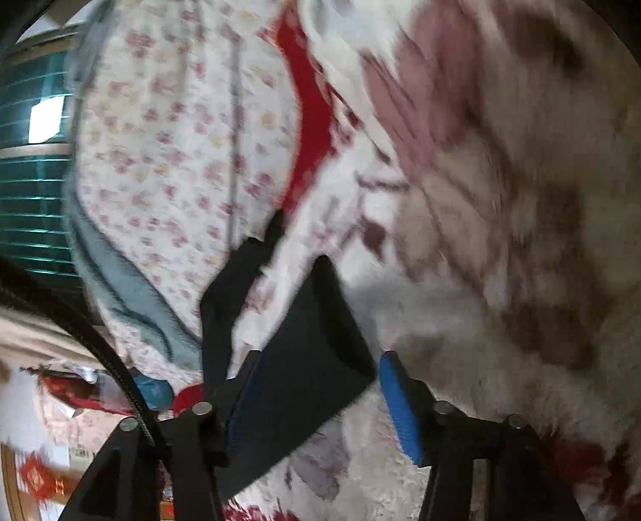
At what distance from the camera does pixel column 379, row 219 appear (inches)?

approx. 6.9 in

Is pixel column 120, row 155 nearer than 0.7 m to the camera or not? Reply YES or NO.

YES

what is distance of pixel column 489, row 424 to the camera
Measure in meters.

approx. 0.058 m

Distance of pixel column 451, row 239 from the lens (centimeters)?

approx. 11.8 cm

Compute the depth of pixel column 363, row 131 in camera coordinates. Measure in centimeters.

approx. 20.1 cm

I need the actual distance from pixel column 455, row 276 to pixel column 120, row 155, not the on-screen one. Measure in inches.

approx. 24.1 in

